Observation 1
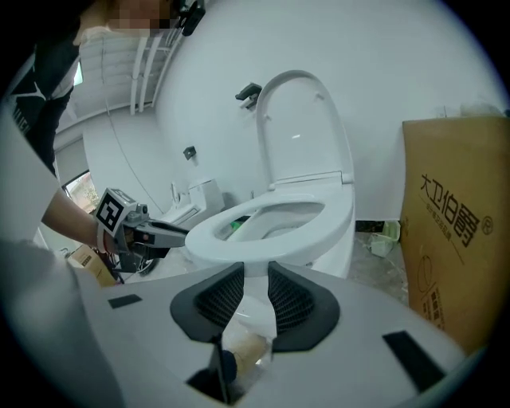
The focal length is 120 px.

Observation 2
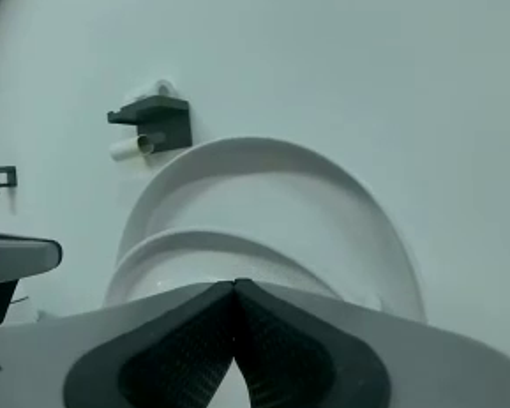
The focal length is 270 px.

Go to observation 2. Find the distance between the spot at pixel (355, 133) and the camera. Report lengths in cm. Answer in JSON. {"estimate_cm": 40.3}
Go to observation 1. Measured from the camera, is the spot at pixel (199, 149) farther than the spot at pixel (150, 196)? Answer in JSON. {"estimate": false}
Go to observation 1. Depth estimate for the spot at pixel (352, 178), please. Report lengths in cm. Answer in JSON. {"estimate_cm": 35.7}
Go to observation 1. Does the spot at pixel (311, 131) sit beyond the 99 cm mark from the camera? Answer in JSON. {"estimate": false}
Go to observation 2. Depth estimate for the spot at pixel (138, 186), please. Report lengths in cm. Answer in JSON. {"estimate_cm": 62.6}
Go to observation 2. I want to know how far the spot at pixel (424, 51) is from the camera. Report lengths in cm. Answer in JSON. {"estimate_cm": 33.3}
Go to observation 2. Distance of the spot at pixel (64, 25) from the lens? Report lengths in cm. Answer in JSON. {"estimate_cm": 70.0}
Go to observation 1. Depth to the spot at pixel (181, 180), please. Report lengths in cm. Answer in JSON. {"estimate_cm": 208.4}
